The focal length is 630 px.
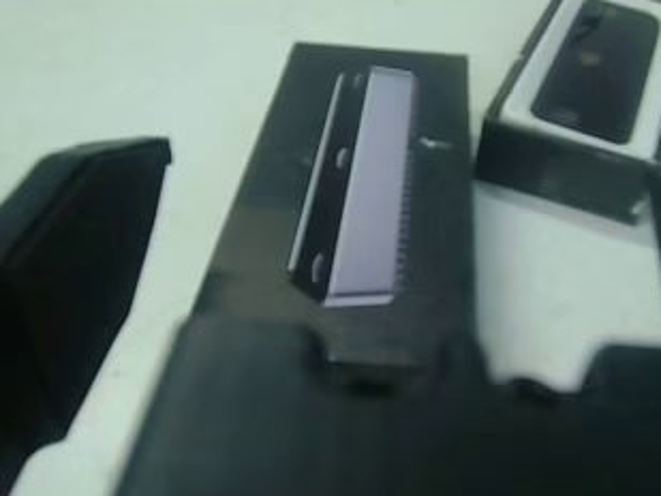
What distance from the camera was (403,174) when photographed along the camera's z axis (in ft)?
0.482

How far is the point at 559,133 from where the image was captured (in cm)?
16.4

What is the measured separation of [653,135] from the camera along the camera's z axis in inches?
6.43

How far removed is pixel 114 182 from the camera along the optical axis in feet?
0.317

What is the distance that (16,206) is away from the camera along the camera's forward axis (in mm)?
85

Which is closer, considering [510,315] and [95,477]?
[95,477]

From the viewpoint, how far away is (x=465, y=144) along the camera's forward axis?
156 millimetres

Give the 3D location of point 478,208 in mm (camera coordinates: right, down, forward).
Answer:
(41, -11, 174)

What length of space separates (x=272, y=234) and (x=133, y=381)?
0.043 meters

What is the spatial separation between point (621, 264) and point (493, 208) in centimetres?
3.7

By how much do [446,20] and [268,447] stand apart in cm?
23.8

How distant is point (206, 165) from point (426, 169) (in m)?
0.073

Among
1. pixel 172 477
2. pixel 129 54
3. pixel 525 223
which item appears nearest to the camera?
pixel 172 477

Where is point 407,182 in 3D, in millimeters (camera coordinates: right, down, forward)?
(18, -15, 145)

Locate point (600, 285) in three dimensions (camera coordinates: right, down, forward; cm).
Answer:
(6.8, 1.0, 15.3)

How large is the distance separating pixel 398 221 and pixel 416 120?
38 millimetres

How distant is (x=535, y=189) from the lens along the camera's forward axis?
17.4 cm

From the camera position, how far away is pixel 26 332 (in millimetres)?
80

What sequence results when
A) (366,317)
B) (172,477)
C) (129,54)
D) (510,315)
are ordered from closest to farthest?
1. (172,477)
2. (366,317)
3. (510,315)
4. (129,54)

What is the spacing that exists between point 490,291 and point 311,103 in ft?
0.225

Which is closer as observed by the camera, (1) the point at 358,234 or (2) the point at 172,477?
(2) the point at 172,477

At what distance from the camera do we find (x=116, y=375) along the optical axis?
0.462ft
